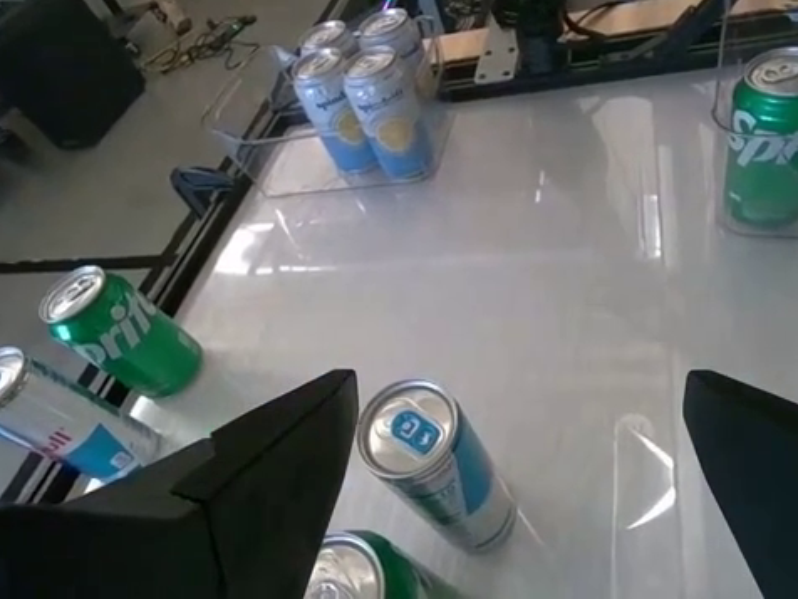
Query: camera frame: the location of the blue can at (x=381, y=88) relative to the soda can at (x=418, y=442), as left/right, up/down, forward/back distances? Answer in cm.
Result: Left: 6.5 cm, up: 26.8 cm, forward: 26.2 cm
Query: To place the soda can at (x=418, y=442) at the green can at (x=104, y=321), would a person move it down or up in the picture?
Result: Up
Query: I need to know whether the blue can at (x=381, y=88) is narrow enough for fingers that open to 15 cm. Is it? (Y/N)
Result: Y
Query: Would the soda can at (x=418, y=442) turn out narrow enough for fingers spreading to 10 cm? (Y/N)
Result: Y
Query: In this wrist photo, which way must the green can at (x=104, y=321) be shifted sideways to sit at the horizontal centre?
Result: Right
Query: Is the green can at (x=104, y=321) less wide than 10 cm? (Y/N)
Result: Y
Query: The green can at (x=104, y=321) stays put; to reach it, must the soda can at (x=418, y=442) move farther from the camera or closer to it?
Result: Farther
